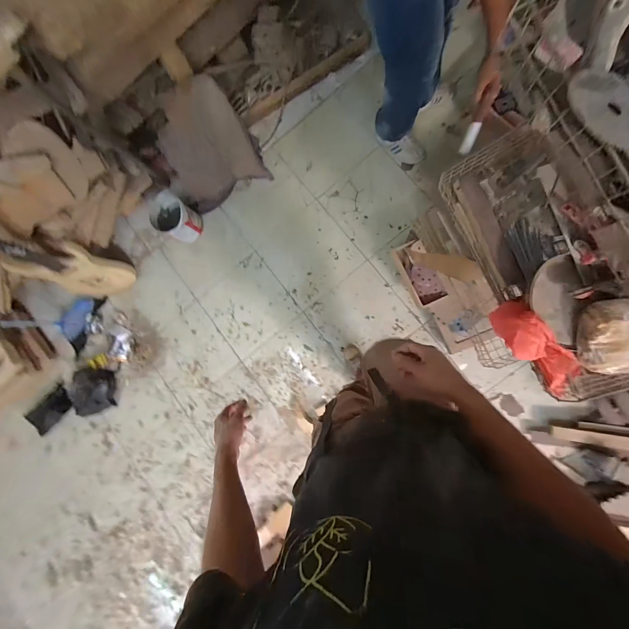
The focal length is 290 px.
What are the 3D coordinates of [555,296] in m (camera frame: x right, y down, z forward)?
(0.470, -0.036, 0.560)

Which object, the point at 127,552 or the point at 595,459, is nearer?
the point at 595,459

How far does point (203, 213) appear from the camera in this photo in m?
1.455

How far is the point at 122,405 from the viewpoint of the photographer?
1444 mm

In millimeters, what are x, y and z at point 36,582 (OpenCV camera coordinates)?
(-1291, 1245, 1333)

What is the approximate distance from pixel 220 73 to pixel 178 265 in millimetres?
941

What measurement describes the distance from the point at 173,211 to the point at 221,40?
2.588 feet

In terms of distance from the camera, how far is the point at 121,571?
1432 mm

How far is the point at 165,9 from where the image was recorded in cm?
99.8

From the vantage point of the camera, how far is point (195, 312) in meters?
1.456

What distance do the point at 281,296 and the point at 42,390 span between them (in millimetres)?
1316

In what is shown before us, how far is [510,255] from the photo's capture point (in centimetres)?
62.0

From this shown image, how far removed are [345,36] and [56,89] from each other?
1207 mm

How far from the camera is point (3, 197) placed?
117.3 centimetres

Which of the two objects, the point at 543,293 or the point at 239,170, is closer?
the point at 543,293

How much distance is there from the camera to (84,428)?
1415 millimetres

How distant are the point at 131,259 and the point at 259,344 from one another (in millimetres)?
867

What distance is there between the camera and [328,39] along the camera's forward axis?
130.6cm

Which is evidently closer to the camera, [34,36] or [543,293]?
[543,293]

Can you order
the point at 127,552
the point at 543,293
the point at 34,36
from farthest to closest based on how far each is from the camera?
the point at 127,552 > the point at 34,36 > the point at 543,293

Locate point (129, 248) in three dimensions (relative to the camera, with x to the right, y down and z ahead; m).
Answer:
(-0.999, -0.356, 1.551)

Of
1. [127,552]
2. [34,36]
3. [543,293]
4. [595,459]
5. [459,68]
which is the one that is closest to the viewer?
[543,293]

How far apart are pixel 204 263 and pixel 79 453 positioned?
3.658ft
